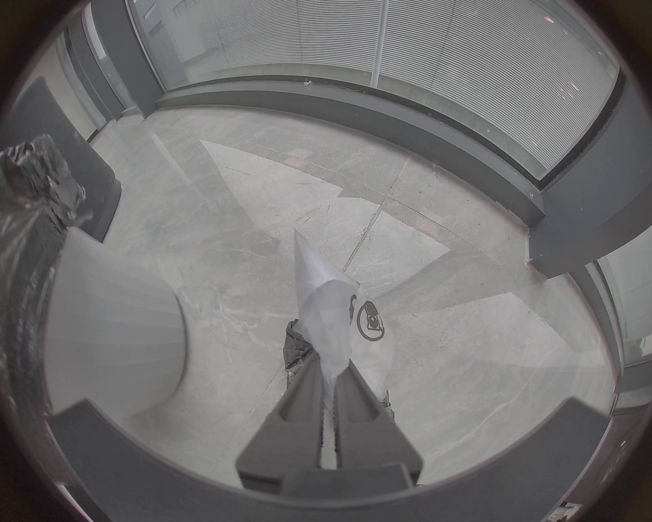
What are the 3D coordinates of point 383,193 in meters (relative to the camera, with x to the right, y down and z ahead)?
(0.078, -0.091, 0.220)

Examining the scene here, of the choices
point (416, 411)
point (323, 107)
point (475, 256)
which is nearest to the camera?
point (416, 411)

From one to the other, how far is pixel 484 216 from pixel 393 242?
6.34 inches

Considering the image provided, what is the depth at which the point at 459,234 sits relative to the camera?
196mm

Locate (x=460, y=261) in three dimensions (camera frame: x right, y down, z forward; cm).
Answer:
(16.7, -0.1, 18.6)

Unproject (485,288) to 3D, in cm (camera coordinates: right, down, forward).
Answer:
(20.2, 3.2, 17.4)

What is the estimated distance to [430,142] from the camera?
196 millimetres

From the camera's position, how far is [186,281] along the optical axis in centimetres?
20.0

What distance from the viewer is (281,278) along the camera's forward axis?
19.5 centimetres

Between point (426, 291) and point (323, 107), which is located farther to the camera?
point (323, 107)

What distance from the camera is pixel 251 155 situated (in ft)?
0.868

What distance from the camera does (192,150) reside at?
302 mm

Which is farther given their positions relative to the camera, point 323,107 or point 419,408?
point 323,107

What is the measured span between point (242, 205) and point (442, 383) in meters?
0.335

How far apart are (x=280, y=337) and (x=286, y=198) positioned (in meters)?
0.175

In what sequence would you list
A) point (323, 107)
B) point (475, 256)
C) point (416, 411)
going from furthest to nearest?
point (323, 107) → point (475, 256) → point (416, 411)

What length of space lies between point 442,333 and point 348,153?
0.276 metres

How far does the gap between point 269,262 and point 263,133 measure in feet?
0.891

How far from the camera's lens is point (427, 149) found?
0.204 metres

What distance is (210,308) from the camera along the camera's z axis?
194mm

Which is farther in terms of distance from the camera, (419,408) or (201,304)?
(201,304)

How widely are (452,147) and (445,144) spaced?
11 millimetres

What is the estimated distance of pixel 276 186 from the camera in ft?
0.771
